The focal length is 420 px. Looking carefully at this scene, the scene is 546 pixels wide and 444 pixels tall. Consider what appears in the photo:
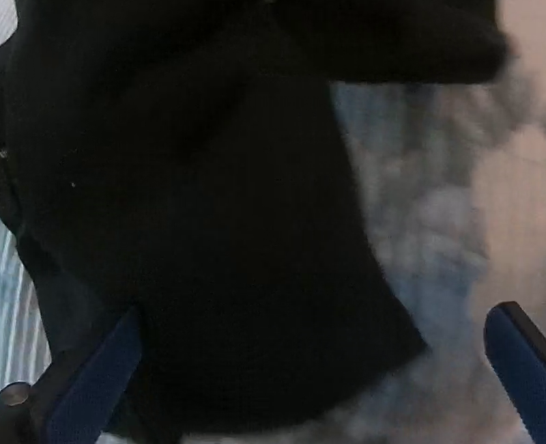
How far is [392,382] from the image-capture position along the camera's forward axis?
0.139 metres

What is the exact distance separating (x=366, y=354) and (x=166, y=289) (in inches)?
2.66

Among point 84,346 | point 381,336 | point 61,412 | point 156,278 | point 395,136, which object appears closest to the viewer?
point 61,412

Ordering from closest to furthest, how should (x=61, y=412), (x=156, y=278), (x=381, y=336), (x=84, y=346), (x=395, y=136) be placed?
(x=61, y=412) → (x=84, y=346) → (x=156, y=278) → (x=381, y=336) → (x=395, y=136)

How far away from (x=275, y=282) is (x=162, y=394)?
5.6 cm

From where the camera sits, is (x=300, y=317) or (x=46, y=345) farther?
(x=46, y=345)

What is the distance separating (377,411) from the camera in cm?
13.8

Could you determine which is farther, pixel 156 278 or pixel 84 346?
pixel 156 278

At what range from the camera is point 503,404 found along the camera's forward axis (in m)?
0.127

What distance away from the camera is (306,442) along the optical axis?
0.140 meters

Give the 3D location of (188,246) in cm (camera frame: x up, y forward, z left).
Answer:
(-0.7, 11.2, 2.3)

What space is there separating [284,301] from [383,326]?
3.7cm

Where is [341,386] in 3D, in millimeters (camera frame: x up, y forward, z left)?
(-56, 134, -22)

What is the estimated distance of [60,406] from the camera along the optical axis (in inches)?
2.75

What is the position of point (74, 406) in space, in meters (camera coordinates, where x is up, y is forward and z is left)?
(-0.039, 0.076, 0.042)

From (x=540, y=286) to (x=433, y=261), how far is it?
1.73 inches

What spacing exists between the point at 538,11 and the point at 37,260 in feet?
0.885

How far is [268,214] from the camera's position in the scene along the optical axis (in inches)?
4.50

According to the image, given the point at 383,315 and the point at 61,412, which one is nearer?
the point at 61,412

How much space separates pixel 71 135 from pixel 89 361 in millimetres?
58

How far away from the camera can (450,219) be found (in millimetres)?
148

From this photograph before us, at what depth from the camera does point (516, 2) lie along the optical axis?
162 mm

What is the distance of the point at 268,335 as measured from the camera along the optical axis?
121 mm
